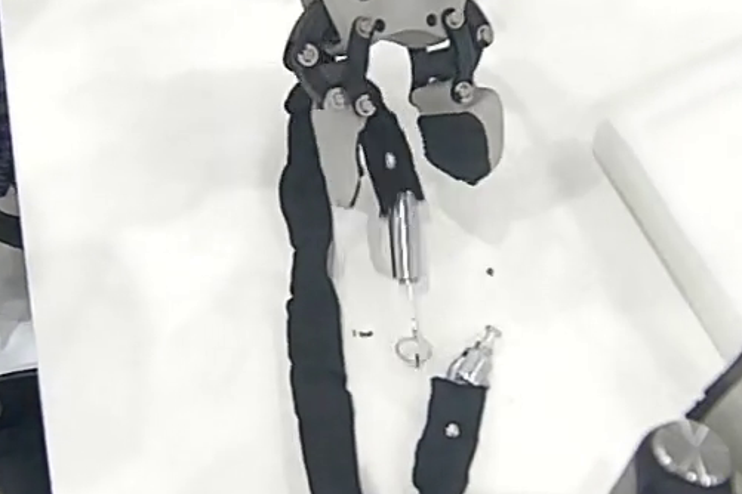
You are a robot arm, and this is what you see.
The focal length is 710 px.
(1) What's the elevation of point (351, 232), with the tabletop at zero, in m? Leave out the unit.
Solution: 0.000
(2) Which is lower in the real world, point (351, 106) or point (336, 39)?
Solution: point (351, 106)
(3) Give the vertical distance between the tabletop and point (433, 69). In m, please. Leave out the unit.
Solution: 0.127
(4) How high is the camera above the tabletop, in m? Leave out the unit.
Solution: 0.410
